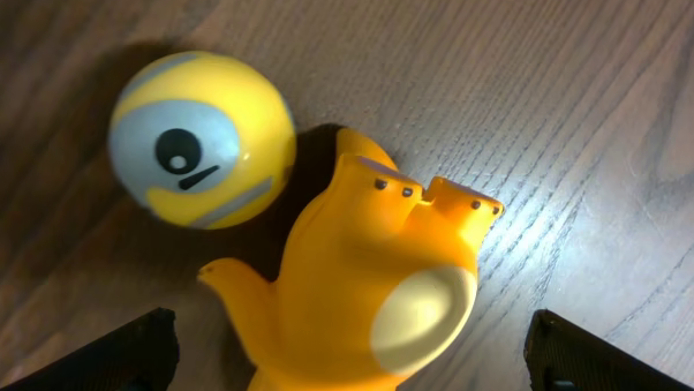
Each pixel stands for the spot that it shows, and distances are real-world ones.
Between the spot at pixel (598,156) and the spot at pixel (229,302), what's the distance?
Somewhere around 0.180m.
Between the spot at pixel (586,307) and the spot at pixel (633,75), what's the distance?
Somewhere around 0.118m.
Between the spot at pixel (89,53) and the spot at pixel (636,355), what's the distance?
Somewhere around 0.304m.
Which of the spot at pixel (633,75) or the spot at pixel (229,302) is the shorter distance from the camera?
The spot at pixel (229,302), by the look of it.
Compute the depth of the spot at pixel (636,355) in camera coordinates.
It's roughly 0.202m from the lens.
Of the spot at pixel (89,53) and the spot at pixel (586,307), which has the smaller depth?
The spot at pixel (89,53) sits closer.
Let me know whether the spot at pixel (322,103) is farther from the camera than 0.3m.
Nope.
